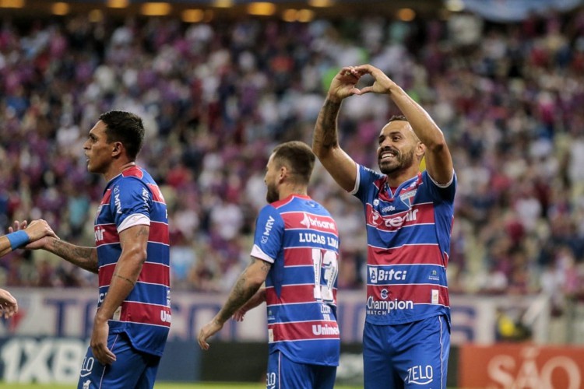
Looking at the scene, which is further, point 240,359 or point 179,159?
point 179,159

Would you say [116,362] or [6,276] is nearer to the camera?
[116,362]

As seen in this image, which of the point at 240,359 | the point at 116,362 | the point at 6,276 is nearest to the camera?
the point at 116,362

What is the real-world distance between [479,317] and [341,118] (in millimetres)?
13705

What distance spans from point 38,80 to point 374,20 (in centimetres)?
936

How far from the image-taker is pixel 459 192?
41.3 meters

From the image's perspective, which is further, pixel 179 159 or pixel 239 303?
pixel 179 159

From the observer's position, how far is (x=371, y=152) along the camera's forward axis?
43375 millimetres

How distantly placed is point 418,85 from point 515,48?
3.52 m

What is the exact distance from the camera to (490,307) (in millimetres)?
32906

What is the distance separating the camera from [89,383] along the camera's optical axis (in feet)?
41.1

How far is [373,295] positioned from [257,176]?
2969cm

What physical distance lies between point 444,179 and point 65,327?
21423 mm

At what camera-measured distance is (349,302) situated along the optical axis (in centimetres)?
3309

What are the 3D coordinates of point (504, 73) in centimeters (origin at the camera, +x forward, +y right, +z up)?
(4869, 528, 300)

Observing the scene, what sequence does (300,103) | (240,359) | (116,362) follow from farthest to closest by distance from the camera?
(300,103) > (240,359) > (116,362)

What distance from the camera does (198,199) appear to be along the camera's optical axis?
141 feet

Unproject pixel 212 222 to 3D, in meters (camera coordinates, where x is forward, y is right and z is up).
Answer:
(41.66, -1.68, -0.60)

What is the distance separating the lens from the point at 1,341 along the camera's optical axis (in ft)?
105

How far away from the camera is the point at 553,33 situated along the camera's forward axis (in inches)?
1937

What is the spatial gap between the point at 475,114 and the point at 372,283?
32.1m

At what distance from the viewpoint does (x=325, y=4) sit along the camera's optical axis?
55.1 metres

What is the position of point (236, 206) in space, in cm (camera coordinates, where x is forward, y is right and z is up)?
(4209, -119, -26)
